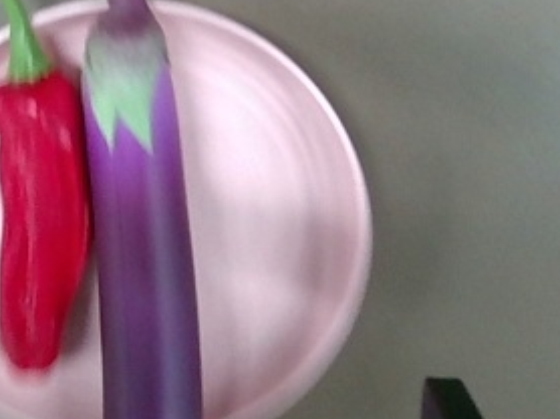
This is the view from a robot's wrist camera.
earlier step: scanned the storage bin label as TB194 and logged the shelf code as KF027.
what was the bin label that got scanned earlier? the bin label was TB194.
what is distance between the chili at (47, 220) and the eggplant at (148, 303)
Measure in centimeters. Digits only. 5.1
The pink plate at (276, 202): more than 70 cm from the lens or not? Nope.
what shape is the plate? it's round, though part of it is cut off by the edge of the photo.
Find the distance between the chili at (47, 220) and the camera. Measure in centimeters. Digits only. 30.4
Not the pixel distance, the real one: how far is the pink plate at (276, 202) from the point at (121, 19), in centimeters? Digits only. 10.9
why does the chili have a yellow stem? the chili's stem is actually green, not yellow.
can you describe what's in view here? a red chili pepper and a long purple eggplant lie side by side on a pink plate. the plate sits on a plain greyish surface, and a small dark object pokes in at the bottom edge. the right side of the plate is empty.
